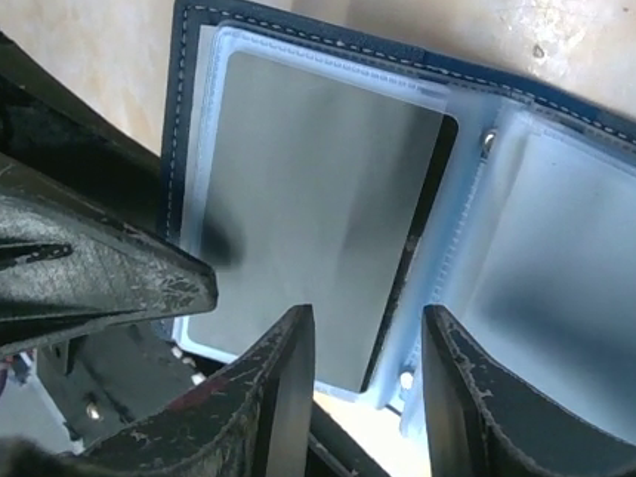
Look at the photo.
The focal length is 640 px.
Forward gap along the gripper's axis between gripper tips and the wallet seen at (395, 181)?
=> Approximately 24 mm
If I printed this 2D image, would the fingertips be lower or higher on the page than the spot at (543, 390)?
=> Higher
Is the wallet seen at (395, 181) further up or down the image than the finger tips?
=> Up
